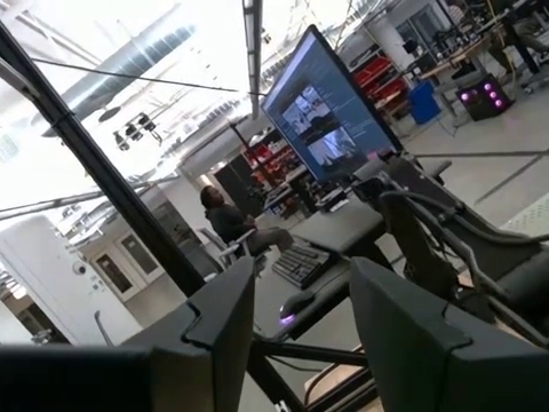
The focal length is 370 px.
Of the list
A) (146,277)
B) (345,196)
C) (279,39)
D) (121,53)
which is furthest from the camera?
(279,39)

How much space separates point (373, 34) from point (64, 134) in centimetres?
540.5

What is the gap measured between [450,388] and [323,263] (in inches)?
47.07

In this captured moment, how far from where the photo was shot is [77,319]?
3.49 metres

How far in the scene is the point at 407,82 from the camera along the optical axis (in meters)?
5.31

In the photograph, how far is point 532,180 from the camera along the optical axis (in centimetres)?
281.0

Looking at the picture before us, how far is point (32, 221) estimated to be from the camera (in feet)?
11.90

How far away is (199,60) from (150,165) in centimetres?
146.1

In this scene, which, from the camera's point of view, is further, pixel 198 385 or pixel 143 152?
pixel 143 152

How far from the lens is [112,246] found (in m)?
4.53

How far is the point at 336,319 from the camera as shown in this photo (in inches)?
110.05

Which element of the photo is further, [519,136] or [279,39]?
[279,39]

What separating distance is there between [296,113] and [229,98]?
3.89 metres

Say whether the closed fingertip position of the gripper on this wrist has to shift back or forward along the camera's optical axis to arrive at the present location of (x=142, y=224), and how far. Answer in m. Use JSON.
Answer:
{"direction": "forward", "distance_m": 0.537}

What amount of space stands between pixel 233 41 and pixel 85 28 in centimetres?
167.4

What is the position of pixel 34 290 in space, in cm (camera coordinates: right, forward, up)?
(-226.8, 344.8, -79.6)

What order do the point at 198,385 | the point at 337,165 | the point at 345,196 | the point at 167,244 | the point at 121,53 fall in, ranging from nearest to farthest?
the point at 198,385, the point at 167,244, the point at 337,165, the point at 345,196, the point at 121,53

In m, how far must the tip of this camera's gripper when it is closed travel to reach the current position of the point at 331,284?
1.06

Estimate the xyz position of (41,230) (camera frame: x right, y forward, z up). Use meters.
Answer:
(-2.320, 3.638, -0.246)

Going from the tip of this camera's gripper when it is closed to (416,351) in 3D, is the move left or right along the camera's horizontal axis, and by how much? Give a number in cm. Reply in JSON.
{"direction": "right", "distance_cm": 1.7}

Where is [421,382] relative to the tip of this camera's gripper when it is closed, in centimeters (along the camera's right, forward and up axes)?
(1.8, -4.3, -1.3)

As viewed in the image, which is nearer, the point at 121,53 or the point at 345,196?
the point at 345,196

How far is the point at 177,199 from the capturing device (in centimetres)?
489.3

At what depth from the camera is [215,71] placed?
4.73 m

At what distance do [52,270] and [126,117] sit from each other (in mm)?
2095

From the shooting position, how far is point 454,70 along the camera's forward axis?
193.16 inches

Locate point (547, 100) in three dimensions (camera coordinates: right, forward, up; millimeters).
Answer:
(2856, 3913, 1107)
